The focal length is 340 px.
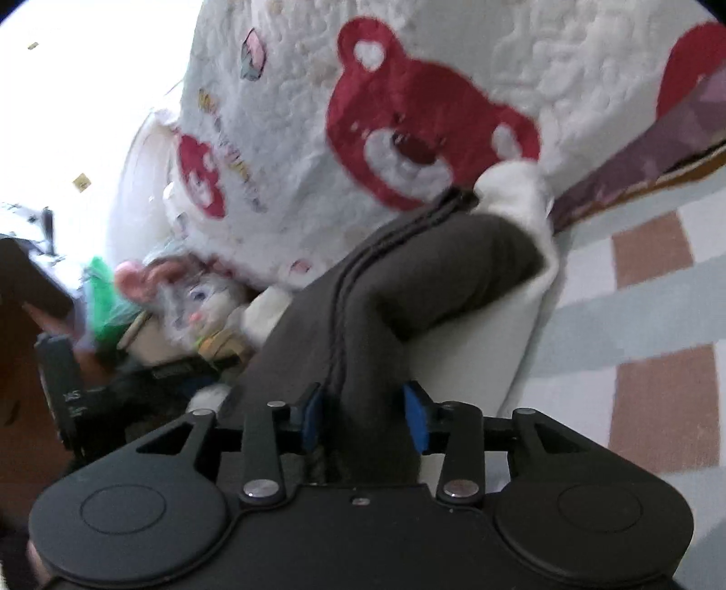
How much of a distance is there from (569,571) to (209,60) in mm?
617

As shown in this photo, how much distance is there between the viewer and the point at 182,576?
3.3 centimetres

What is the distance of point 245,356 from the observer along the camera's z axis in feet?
2.05

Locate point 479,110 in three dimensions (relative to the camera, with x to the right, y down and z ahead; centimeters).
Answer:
(11.3, -19.8, 26.8)

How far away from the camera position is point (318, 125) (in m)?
0.38

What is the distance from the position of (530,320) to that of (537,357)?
0.03 m

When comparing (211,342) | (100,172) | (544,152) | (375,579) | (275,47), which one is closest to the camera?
(375,579)

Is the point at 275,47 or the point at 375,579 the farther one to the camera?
the point at 275,47

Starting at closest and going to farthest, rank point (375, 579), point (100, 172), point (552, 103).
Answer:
point (375, 579), point (552, 103), point (100, 172)

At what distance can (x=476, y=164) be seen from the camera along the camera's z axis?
320mm

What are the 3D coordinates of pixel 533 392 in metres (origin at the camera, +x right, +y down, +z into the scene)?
(0.123, 0.055, 0.216)

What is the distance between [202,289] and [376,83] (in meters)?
0.57

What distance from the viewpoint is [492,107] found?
25.9 cm

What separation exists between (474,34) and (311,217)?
380 millimetres

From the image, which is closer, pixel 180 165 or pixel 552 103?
pixel 552 103

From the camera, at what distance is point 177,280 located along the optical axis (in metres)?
0.68

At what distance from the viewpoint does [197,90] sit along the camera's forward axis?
446 millimetres

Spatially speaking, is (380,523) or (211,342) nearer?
(380,523)

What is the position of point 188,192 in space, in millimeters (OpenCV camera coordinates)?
(-428, -306, 716)

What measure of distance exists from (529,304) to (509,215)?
0.08 meters

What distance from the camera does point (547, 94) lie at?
8.55 inches

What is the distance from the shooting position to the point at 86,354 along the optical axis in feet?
1.85

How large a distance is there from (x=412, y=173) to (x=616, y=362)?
0.30 meters
